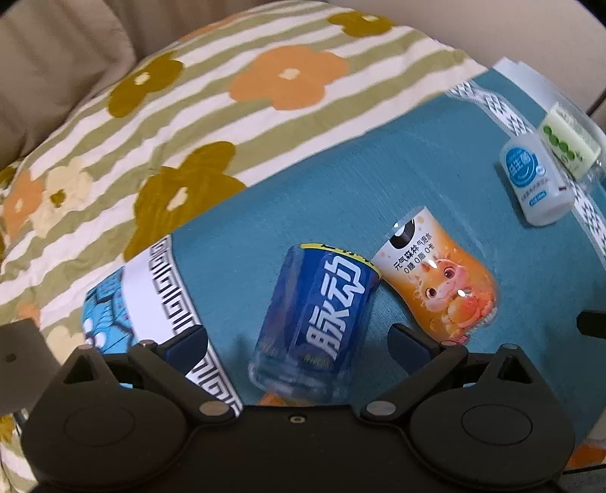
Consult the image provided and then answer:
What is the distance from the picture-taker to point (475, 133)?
0.809 feet

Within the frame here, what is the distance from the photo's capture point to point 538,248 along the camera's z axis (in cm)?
19.7

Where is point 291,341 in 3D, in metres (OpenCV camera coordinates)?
(-0.003, 0.040, 0.141)

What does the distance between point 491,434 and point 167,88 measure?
0.845m

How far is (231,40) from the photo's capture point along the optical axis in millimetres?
638

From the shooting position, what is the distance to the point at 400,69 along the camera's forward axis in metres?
0.523

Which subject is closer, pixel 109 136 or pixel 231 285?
pixel 231 285

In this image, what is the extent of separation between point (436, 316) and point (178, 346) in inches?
5.49

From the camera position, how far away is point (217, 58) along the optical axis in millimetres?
613

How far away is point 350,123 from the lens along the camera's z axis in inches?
19.49

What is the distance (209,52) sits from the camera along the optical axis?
2.049 feet

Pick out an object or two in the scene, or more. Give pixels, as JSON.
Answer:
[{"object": "blue-labelled clear plastic cup", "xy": [322, 319]}]

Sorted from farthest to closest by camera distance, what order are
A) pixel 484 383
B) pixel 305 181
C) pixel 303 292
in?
pixel 305 181 > pixel 303 292 > pixel 484 383

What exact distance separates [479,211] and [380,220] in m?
0.099

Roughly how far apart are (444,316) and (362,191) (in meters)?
0.131

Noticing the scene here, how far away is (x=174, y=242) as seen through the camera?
0.244 metres

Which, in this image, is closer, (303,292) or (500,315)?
(303,292)

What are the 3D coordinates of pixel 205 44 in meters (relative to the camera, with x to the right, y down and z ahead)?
(-0.281, -0.665, 0.639)
